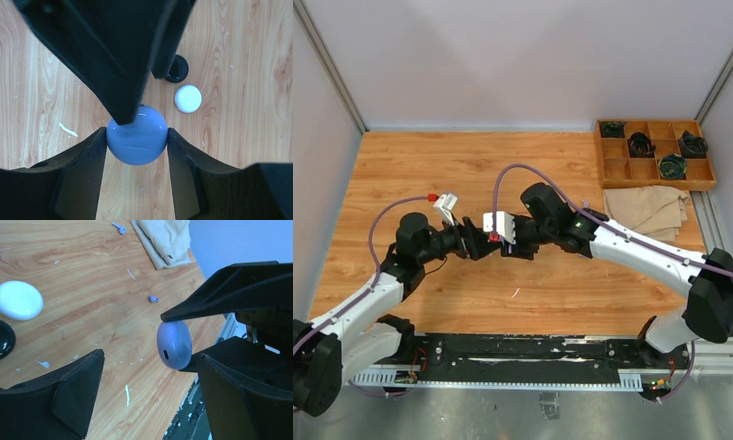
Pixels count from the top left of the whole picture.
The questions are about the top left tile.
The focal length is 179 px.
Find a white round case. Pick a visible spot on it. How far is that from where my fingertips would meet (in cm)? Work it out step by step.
Where the fingertips would meet: pixel (137, 132), depth ≈ 14.9 cm
White round case: pixel (188, 98), depth ≈ 30.7 cm
Forward = object depth - fingertip depth = 30.7 - 14.9 = 15.8 cm
Right of the fingertips ≈ 8.0 cm
Down from the fingertips ≈ -3.7 cm
Total distance = sqrt(forward^2 + right^2 + down^2) = sqrt(15.8^2 + 8.0^2 + (-3.7)^2) = 18.1 cm
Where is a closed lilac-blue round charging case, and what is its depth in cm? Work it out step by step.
Pixel: (137, 137)
Opposite edges: (110, 149), (166, 124)
Size in the image = sqrt((166 - 110)^2 + (149 - 124)^2) = 61 px
Actual size ≈ 4.7 cm
Depth = focal length * actual size / size in the image = 179 * 4.7 / 61 = 13.8 cm
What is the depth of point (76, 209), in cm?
8.1
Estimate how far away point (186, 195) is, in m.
0.082
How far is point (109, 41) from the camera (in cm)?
7.5
